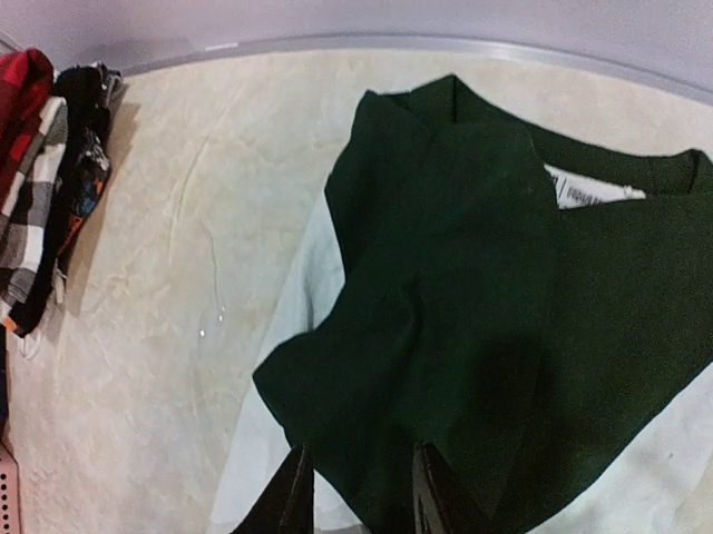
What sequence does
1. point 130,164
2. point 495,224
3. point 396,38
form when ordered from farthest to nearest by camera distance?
point 130,164
point 396,38
point 495,224

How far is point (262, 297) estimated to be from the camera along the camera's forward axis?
22.1cm

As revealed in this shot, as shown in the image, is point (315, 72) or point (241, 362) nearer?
point (241, 362)

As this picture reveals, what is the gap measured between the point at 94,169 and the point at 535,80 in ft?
1.25

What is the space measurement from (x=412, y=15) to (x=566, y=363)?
245 mm

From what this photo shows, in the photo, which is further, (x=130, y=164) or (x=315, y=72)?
(x=130, y=164)

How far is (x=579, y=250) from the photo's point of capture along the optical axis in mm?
162

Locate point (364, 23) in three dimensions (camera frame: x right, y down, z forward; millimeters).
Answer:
(5, -186, 252)

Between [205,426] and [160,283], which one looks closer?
[205,426]

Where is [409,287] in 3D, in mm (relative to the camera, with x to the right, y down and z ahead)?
(23, 10, 170)

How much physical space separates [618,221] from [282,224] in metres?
0.19

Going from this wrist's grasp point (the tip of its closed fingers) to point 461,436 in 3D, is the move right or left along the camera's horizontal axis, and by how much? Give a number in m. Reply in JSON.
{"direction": "right", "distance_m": 0.044}

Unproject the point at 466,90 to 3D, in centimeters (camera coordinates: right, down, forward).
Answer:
(6.4, -10.3, 20.3)

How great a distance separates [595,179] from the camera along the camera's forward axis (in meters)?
0.17

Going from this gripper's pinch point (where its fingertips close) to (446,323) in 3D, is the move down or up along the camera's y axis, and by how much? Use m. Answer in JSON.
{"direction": "up", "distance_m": 0.027}

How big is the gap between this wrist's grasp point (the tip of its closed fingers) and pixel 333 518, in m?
0.11

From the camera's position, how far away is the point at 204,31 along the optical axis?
302 millimetres

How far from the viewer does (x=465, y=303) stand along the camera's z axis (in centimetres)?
16.1

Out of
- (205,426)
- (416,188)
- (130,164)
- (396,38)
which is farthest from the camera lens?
(130,164)

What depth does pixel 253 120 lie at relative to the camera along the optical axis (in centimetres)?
26.0

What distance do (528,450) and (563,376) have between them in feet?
0.12

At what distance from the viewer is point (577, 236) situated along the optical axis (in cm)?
16.4

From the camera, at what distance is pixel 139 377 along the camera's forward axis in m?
0.24

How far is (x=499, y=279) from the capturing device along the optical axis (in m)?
0.16

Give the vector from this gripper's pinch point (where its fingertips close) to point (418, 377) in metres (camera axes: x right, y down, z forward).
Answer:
(0.026, -0.002, 0.071)

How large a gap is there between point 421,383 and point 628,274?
112mm

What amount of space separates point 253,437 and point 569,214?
0.21 meters
